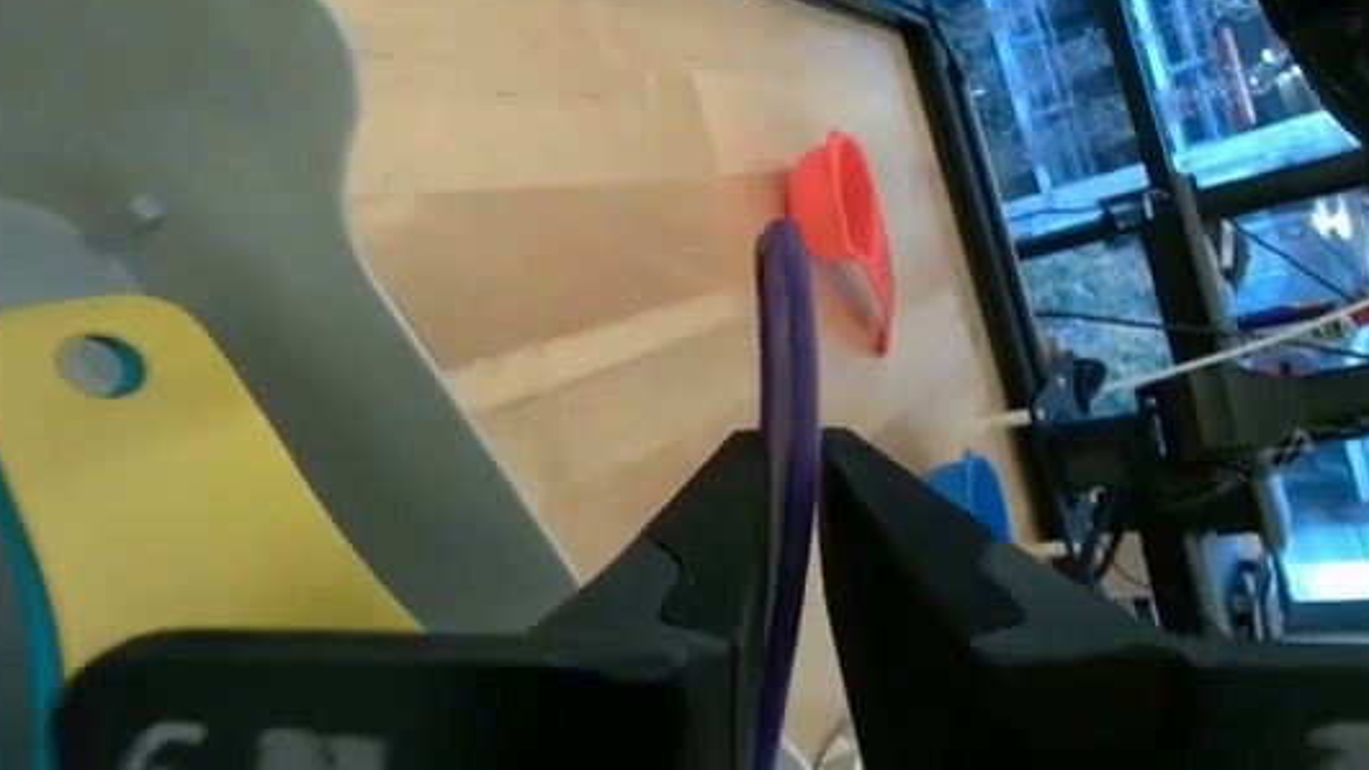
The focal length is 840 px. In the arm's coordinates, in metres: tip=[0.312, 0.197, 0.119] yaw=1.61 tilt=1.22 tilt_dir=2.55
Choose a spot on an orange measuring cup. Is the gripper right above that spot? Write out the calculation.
Orange measuring cup: pixel (837, 212)
Going straight down, the gripper lands at: (264, 565)
Offset right in the image: about 0.198 m
Offset up in the image: about 0.189 m
Image right, in the arm's axes = (cos(yaw), sin(yaw)) = (cos(1.61), sin(1.61)) = (-0.039, 0.999)
Image up, in the arm's axes = (-sin(yaw), cos(yaw)) = (-0.999, -0.039)
Move = offset right * image right + offset up * image up = 0.198 * (-0.039, 0.999) + 0.189 * (-0.999, -0.039) = (-0.197, 0.190) m
Target = tip + move = (0.312, 0.197) + (-0.197, 0.190) = (0.115, 0.387) m
Length of the move = sqrt((-0.197)^2 + 0.190^2) = 0.274 m
Lined up (within 0.02 m)? 0.274 >= 0.02, so no
